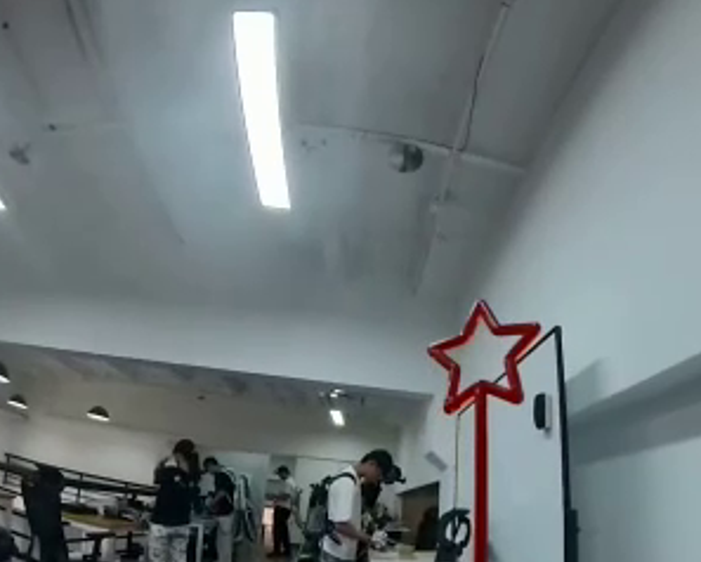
Of the two, the spot at (392, 560) and the spot at (584, 537), the one nearest the camera is the spot at (584, 537).
The spot at (187, 282) has a depth from the camera of 3.70 metres.
The depth of the spot at (435, 208) exceeds that of the spot at (636, 402) by 1.67 metres.
The camera is separated from the spot at (336, 549) by 2.23 metres.
